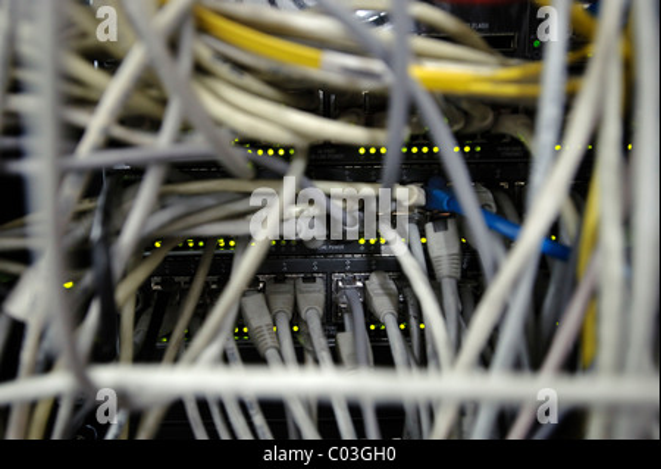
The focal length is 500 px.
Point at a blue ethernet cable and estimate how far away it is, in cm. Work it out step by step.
Pixel: (489, 218)
Edge pixels: (428, 191), (569, 256)
Size in pixels = sqrt((569 - 428)^2 + (256 - 191)^2) = 155 px
True size ≈ 7.2 cm
Distance = focal length * true size / size in pixels = 500 * 7.2 / 155 = 23.2 cm
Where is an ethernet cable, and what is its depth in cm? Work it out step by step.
Pixel: (389, 318)
Edge pixels: (376, 272), (417, 438)
Size in pixels = sqrt((417 - 376)^2 + (438 - 272)^2) = 171 px
True size ≈ 8.5 cm
Distance = focal length * true size / size in pixels = 500 * 8.5 / 171 = 24.9 cm
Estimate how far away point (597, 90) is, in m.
0.16
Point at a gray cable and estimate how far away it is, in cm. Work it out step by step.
Pixel: (363, 357)
Edge pixels: (353, 288), (373, 438)
Size in pixels = sqrt((373 - 353)^2 + (438 - 288)^2) = 151 px
True size ≈ 7.0 cm
Distance = focal length * true size / size in pixels = 500 * 7.0 / 151 = 23.2 cm
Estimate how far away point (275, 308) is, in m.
0.25
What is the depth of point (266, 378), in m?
0.15
